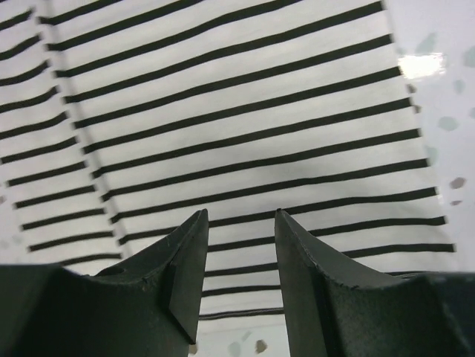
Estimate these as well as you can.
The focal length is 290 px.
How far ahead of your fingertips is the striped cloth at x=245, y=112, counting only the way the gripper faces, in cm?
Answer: Approx. 8.0 centimetres
